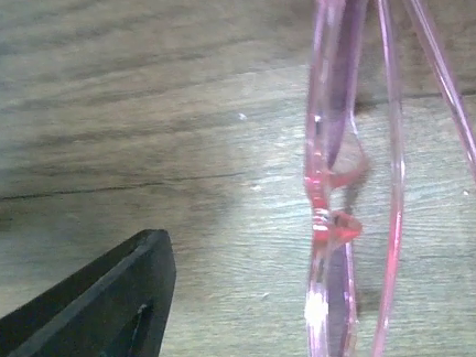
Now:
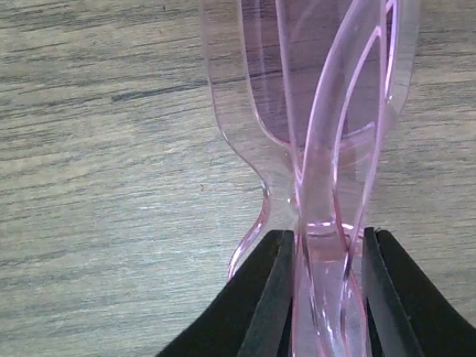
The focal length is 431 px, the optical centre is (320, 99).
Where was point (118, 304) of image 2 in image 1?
[149, 67]
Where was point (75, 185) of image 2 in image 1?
out of view
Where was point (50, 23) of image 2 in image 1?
out of view
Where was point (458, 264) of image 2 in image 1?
out of view
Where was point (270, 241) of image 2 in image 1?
on the gripper
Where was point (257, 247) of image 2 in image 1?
on the gripper
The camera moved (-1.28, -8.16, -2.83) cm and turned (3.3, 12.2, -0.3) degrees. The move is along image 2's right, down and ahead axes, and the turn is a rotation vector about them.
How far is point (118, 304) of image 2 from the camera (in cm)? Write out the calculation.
In image 1: (149, 67)
Lens distortion: small
Corrected for the turn = (149, 67) rotated by (-3.3, -12.2, 0.3) degrees = (32, 88)
Disparity in y = 88 - 304 = -216 px
Pixels from centre = 88 - 99 = -11 px
Depth = (focal length * move down - pixels from centre * move ahead) / disparity = (431 * (-8.16) - (-11) * (-2.83)) / (-216) = (-3516.96 - 31.13) / (-216) = -3548.09 / (-216) = 16.4 cm
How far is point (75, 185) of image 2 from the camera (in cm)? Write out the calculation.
In image 1: out of view, so can't triangulate
Depth ~ 14.9 cm
